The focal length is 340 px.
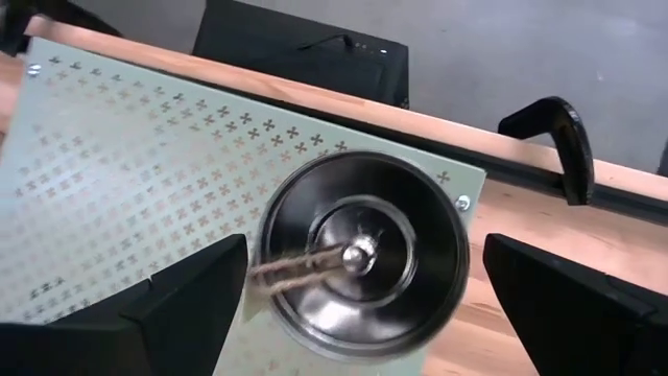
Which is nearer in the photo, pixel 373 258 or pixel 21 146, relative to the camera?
pixel 373 258

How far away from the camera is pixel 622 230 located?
12.64 inches

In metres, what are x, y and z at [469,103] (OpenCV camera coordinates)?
(0.429, -0.297, 1.168)

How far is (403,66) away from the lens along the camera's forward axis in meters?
0.747

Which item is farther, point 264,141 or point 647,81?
point 647,81

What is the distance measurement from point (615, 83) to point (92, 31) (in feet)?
4.742

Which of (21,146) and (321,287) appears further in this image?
(21,146)

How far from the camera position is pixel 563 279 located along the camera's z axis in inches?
2.94

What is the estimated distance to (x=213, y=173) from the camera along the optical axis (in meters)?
0.222

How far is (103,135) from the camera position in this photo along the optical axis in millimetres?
233

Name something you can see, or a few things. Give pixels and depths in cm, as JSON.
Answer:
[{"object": "silver tin", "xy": [359, 256], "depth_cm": 17.4}]

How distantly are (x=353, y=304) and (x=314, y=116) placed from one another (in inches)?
8.44

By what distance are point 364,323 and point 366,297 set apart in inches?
0.49

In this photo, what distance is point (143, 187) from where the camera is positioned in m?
0.229

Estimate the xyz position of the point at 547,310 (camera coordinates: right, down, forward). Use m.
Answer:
(0.048, 0.029, 0.080)

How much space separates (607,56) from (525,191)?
118.9cm

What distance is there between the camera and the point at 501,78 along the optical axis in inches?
45.95

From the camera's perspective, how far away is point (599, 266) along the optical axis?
1.061 ft
